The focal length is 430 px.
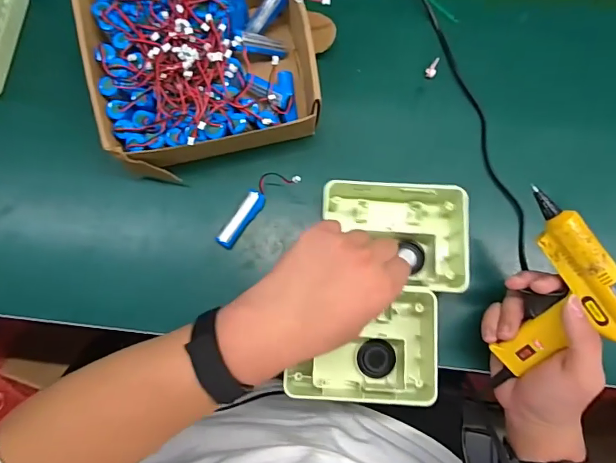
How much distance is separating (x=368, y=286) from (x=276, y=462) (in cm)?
21.1

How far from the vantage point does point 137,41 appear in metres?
0.421

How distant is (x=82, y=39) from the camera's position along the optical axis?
0.419 meters

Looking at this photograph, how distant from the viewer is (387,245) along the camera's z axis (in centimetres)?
36.9

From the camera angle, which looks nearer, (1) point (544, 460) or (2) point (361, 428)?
(1) point (544, 460)

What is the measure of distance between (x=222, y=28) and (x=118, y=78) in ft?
0.370

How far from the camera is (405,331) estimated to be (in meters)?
0.444

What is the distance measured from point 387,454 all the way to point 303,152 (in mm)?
354

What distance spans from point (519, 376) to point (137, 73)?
46.1 centimetres

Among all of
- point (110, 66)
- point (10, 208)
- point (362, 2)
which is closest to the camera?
point (110, 66)

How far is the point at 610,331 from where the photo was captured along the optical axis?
366 millimetres

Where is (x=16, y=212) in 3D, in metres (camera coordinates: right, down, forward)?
(-0.317, -0.020, 0.467)

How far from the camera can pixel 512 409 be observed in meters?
0.400

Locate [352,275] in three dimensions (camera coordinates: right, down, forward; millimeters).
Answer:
(34, 33, 328)

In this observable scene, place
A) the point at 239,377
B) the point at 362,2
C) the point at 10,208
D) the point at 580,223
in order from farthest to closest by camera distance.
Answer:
the point at 362,2
the point at 10,208
the point at 580,223
the point at 239,377

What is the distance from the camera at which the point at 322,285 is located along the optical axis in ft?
1.070

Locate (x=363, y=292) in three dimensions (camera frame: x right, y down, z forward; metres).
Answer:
(0.042, 0.046, 0.327)

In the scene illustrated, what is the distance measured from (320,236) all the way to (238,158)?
196 millimetres

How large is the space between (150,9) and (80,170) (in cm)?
18.8

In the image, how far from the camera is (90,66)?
0.417m

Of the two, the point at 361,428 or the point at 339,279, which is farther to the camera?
the point at 361,428

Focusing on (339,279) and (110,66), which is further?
(110,66)

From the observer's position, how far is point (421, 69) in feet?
1.638
